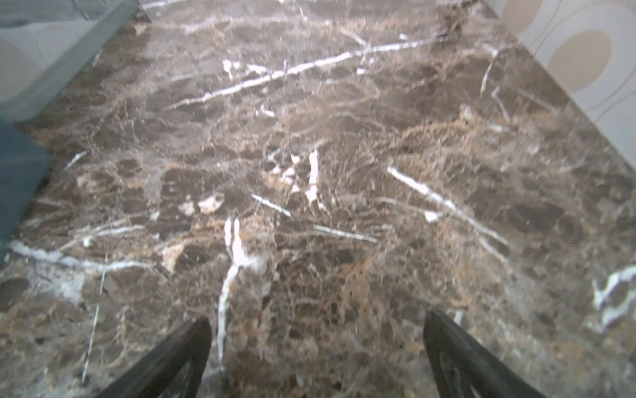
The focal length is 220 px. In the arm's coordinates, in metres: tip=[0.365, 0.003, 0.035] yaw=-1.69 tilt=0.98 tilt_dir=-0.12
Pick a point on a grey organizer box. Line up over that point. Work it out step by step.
Grey organizer box: pixel (54, 33)
Spot straight below the gripper: (316, 326)
Offset right in the image: about -0.265 m
Offset up in the image: about 0.245 m
Image right, in the arm's axes = (cos(yaw), sin(yaw)) = (cos(-1.69), sin(-1.69)) = (-0.119, -0.993)
Image up, in the arm's axes = (-sin(yaw), cos(yaw)) = (0.993, -0.119)
Move = offset right * image right + offset up * image up = -0.265 * (-0.119, -0.993) + 0.245 * (0.993, -0.119) = (0.275, 0.234) m
Goal = tip + move = (0.365, 0.003) + (0.275, 0.234) = (0.640, 0.237) m
Distance to move = sqrt(0.275^2 + 0.234^2) = 0.361 m
Lined up to begin with (within 0.02 m)? 0.361 >= 0.02, so no
